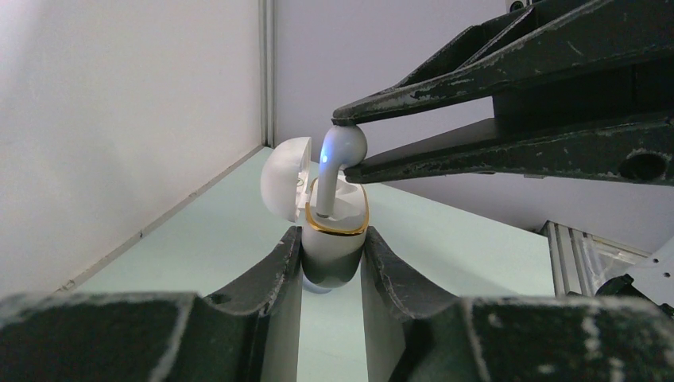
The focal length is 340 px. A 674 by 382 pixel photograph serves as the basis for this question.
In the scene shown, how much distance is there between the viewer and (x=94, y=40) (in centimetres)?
45.8

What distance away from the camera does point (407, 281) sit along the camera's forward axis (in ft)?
0.29

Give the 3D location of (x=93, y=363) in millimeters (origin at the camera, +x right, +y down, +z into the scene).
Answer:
(-21, 15, 29)

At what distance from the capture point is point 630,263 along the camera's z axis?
69.1 cm

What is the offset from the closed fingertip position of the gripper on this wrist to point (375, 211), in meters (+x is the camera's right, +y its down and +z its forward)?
(0.079, 0.024, 0.589)

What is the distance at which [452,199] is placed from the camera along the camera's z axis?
841 mm

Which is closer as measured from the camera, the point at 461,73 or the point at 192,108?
the point at 461,73

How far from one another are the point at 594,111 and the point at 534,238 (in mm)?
718

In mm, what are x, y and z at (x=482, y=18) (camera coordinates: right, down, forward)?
(264, -320, 629)

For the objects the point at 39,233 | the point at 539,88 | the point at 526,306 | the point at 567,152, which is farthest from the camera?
the point at 39,233

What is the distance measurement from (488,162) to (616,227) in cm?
83.6

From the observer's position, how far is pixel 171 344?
3.4 centimetres

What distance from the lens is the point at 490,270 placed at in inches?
25.01

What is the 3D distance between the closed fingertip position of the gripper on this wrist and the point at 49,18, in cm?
48.4

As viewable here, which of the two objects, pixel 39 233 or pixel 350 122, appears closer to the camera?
pixel 350 122

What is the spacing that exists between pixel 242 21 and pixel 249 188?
354 millimetres

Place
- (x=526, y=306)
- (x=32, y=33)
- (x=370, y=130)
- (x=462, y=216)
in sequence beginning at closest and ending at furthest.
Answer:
1. (x=526, y=306)
2. (x=32, y=33)
3. (x=462, y=216)
4. (x=370, y=130)

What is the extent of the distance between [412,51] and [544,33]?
67.4 cm

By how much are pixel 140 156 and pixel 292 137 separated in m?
0.42

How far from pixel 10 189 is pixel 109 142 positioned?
0.14 metres

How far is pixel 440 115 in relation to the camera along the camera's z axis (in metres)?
0.75

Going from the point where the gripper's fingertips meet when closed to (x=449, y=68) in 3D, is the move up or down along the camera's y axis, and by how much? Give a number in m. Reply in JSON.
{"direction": "up", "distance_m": 0.065}

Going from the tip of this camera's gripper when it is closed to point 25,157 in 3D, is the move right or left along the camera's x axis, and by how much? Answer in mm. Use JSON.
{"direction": "left", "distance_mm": 391}

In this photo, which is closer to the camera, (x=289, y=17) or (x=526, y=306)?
(x=526, y=306)

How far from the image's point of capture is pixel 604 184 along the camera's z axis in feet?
2.27

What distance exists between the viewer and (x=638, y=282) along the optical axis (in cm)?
42.6

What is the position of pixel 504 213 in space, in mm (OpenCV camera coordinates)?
(391, 53, 809)
